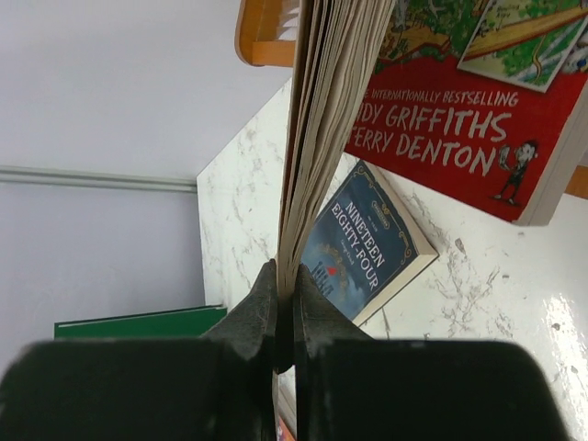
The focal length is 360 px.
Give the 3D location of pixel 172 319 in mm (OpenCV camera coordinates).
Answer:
(-238, 194, 709)

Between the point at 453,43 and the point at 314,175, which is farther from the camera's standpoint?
the point at 453,43

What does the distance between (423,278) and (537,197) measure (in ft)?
0.847

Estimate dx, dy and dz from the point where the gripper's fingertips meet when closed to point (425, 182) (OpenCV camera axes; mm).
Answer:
(58, -37, 3)

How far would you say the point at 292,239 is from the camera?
0.371 ft

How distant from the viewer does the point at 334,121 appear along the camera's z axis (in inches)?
4.22

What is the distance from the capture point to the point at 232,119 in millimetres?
695

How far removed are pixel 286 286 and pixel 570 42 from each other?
114mm

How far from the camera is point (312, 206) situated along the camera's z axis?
4.44 inches

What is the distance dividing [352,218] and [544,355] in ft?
0.732

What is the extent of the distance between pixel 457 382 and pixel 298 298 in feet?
0.246

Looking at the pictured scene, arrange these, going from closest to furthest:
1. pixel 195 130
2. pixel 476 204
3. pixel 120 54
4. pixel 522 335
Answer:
1. pixel 476 204
2. pixel 522 335
3. pixel 120 54
4. pixel 195 130

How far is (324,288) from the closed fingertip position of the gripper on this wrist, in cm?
31.9

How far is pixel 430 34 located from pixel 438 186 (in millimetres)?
66

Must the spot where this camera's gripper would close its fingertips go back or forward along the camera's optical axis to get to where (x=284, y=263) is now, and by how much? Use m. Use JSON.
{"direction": "back", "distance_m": 0.035}

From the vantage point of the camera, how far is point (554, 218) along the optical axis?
26.8 centimetres

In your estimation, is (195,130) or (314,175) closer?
(314,175)

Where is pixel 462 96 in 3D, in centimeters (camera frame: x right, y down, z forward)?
(6.6, -4.9, 13.9)

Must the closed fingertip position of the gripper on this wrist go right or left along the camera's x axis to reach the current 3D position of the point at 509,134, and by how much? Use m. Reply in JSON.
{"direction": "right", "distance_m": 0.077}

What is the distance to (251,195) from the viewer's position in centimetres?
69.1

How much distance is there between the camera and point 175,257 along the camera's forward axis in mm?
931

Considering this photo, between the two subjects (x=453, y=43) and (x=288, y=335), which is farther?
(x=453, y=43)

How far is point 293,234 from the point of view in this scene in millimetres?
113

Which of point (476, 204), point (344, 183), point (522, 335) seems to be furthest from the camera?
point (344, 183)

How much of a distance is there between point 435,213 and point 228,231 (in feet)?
1.669

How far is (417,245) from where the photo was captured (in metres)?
0.340

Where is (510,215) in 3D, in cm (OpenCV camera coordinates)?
(7.5, -0.2, 12.2)
